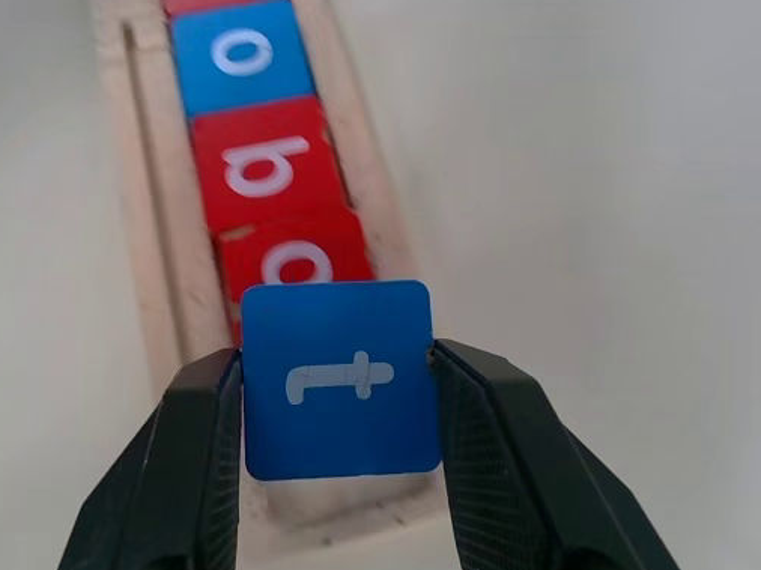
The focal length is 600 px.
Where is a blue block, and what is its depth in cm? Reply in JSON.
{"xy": [260, 66], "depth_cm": 14.5}
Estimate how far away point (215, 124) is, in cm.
13.8
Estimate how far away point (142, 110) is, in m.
0.159
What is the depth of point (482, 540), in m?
0.076
